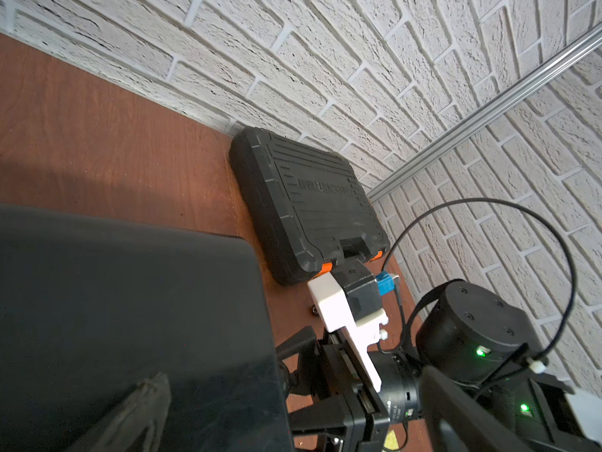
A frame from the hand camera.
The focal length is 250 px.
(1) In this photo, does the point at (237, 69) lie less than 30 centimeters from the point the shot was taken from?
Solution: no
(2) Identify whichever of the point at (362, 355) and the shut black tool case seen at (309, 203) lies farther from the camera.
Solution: the shut black tool case seen at (309, 203)
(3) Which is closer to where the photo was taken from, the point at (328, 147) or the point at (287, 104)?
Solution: the point at (287, 104)
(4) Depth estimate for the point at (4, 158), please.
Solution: 25.6 centimeters
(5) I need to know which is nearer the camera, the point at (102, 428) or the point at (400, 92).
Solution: the point at (102, 428)
